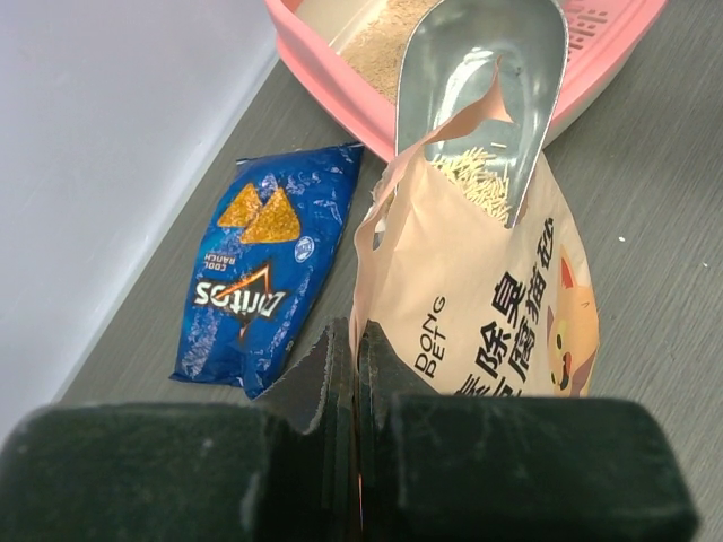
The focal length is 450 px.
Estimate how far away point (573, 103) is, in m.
0.346
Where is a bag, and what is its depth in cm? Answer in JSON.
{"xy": [267, 248], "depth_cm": 50.3}
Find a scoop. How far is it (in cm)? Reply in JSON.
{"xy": [455, 45], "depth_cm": 22.3}
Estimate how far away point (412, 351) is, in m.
0.159
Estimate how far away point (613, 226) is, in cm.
38.7
